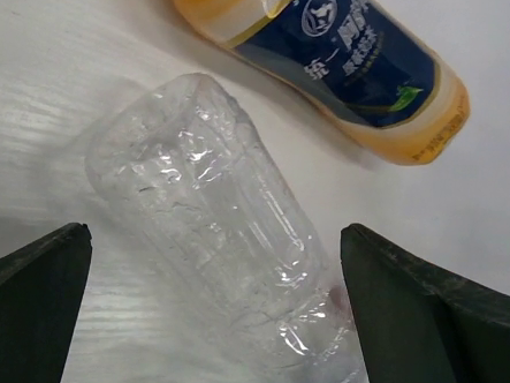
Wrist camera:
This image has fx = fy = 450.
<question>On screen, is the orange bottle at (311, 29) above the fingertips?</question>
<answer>Yes</answer>
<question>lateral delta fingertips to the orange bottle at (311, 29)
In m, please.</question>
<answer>Right 0.036 metres</answer>
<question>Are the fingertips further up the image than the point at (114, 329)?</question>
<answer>Yes</answer>
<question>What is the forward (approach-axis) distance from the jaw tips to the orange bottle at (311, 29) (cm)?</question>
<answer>7.4 centimetres</answer>
